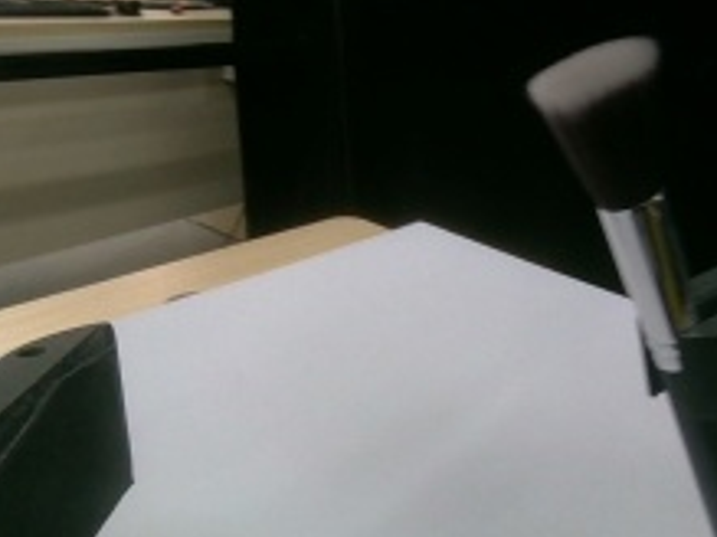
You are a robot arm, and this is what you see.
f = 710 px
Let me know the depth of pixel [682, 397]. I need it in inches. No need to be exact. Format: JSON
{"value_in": 6}
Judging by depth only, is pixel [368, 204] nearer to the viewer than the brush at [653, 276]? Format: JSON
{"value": false}
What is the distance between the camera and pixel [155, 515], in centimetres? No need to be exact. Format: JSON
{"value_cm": 32}
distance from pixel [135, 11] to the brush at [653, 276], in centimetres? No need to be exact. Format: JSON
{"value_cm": 183}
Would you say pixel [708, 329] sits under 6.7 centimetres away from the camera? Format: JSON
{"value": false}
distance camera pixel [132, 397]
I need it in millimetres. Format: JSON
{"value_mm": 411}
